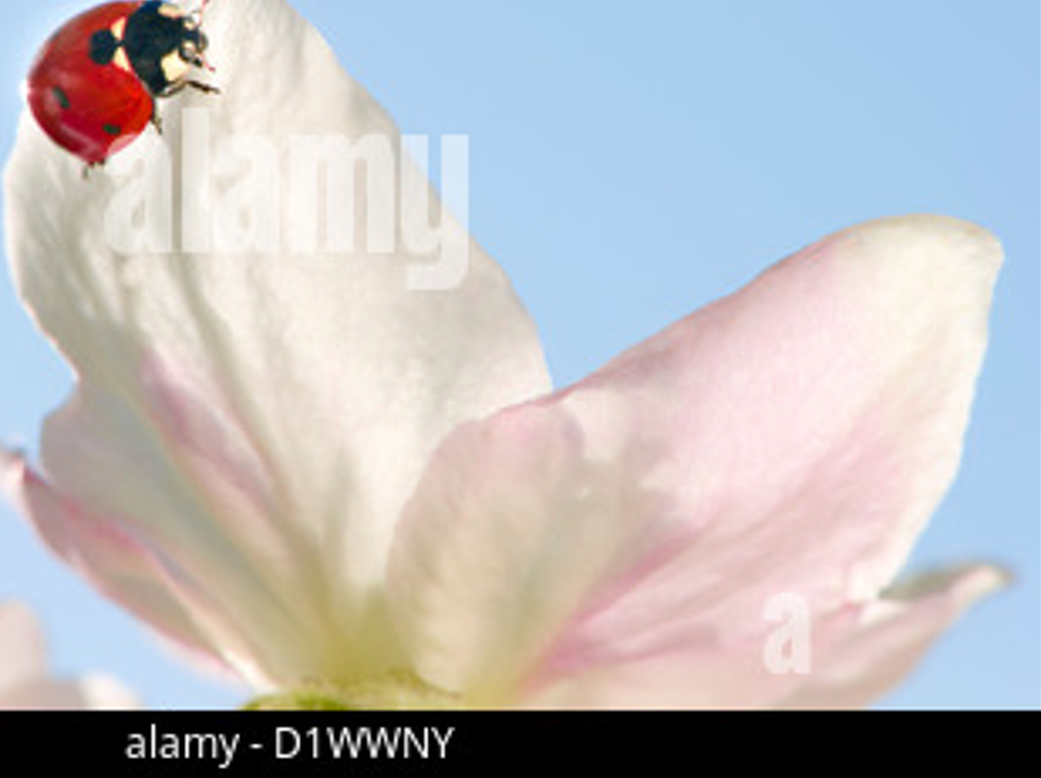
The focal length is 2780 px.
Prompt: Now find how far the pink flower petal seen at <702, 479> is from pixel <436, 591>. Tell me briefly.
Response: They're about 0.010 m apart.

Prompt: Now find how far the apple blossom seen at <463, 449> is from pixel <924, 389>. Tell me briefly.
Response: They're about 0.016 m apart.

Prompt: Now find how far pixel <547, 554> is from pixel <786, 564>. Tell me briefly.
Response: They're about 0.008 m apart.

